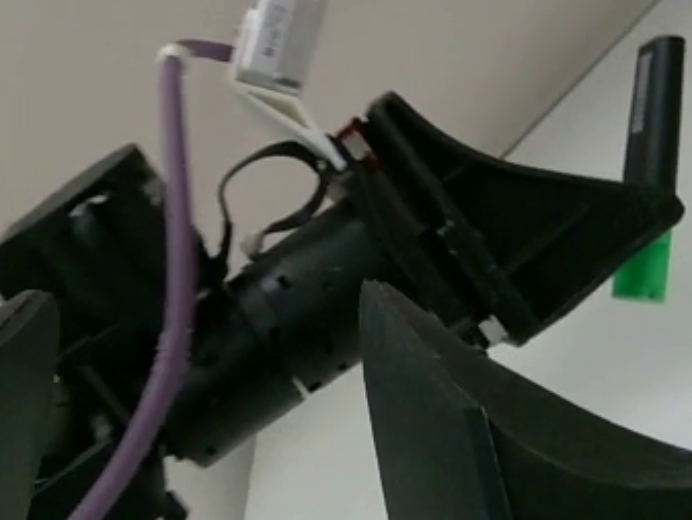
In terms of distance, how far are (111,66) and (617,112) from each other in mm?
453

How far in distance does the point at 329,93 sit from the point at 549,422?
708 mm

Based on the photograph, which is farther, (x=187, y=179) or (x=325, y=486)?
(x=325, y=486)

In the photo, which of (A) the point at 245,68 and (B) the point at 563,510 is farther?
(A) the point at 245,68

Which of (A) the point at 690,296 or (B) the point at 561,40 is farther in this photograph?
(B) the point at 561,40

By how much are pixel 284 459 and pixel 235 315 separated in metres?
0.73

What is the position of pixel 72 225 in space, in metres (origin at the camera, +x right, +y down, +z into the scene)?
(-0.094, -0.012, 0.269)

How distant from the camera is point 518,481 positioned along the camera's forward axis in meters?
0.07

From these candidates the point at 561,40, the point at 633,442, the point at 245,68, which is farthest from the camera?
the point at 561,40

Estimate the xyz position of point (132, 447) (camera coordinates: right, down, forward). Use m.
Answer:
(-0.071, 0.062, 0.268)

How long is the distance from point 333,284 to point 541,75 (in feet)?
1.71

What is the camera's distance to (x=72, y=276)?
277 millimetres

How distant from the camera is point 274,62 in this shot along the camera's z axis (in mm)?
295

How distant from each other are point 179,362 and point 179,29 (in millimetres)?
522

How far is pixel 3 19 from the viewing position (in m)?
0.72

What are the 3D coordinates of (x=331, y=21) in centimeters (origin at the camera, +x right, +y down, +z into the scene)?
(-1.3, -21.2, 71.4)

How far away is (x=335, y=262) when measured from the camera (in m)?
0.29

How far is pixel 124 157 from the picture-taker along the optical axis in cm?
27.0

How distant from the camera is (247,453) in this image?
3.804 feet

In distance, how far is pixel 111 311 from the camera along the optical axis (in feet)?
0.93

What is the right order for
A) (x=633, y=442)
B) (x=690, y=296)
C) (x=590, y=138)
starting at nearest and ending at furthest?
(x=633, y=442)
(x=690, y=296)
(x=590, y=138)

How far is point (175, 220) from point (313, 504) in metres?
0.66

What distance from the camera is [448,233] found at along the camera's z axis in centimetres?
28.7
